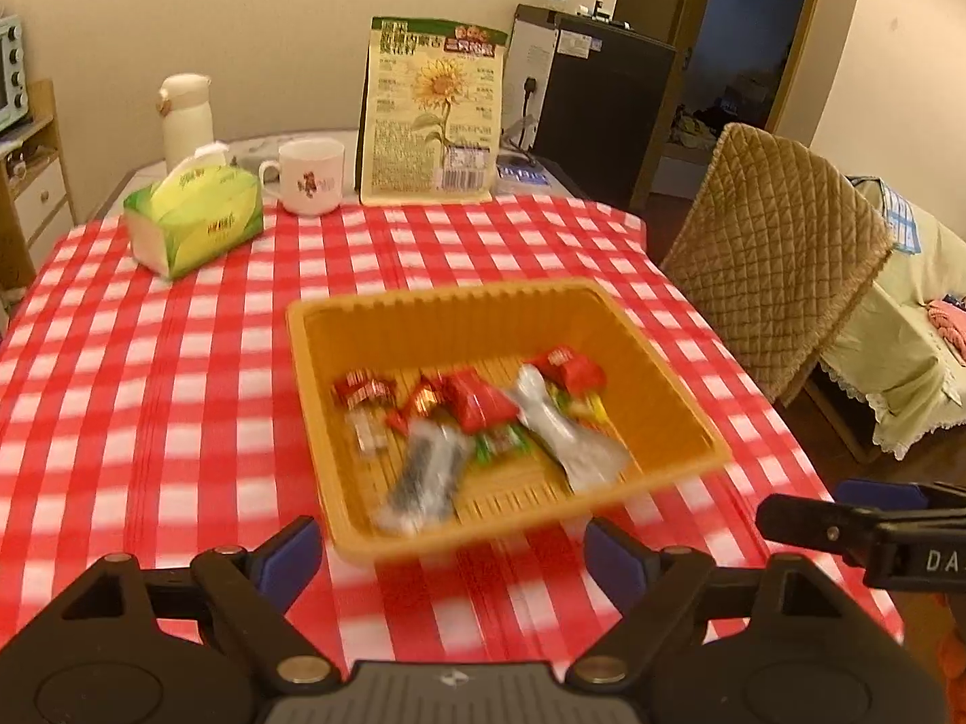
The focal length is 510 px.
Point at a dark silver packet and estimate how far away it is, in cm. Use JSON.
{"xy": [425, 477], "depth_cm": 32.5}
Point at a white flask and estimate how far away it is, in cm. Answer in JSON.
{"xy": [185, 116], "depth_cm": 48.2}
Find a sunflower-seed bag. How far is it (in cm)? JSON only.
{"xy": [436, 106], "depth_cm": 60.0}
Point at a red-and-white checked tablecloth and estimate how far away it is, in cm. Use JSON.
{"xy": [126, 406], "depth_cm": 35.2}
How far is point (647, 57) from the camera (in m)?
0.88
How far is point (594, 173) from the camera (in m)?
1.08
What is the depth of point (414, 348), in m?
0.41
